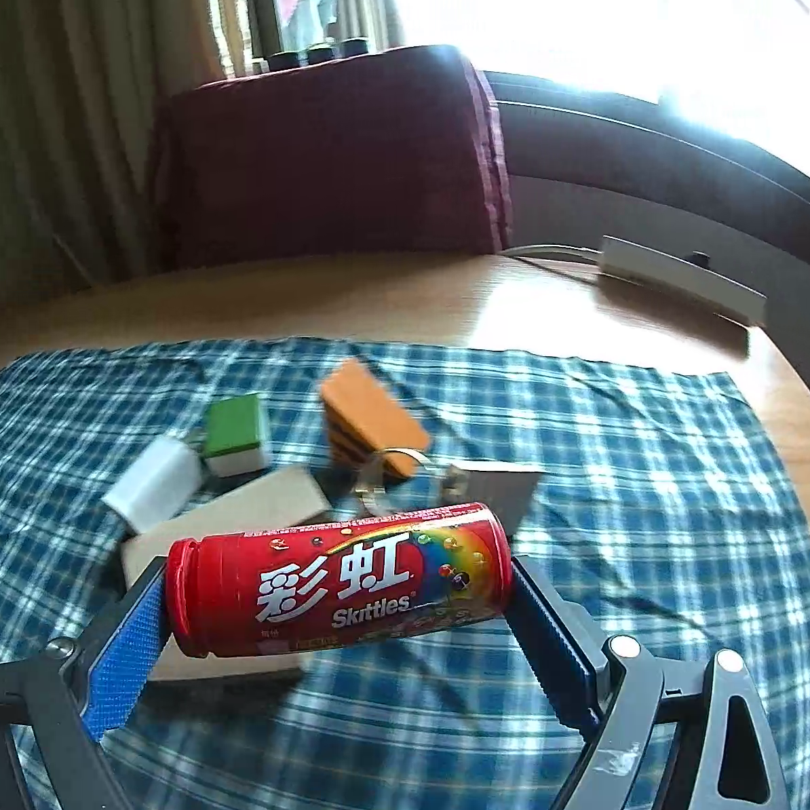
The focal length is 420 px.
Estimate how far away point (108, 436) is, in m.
0.237
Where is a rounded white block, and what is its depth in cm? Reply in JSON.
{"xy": [152, 484], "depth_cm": 16.8}
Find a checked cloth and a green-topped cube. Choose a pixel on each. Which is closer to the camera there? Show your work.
Checked cloth: pixel (648, 508), depth ≈ 15.7 cm
Green-topped cube: pixel (235, 433), depth ≈ 19.9 cm
Depths: 15.7 < 19.9
Answer: checked cloth
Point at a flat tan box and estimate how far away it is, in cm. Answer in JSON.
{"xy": [234, 515], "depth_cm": 16.7}
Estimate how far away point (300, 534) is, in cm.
10.1
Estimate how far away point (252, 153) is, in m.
0.399
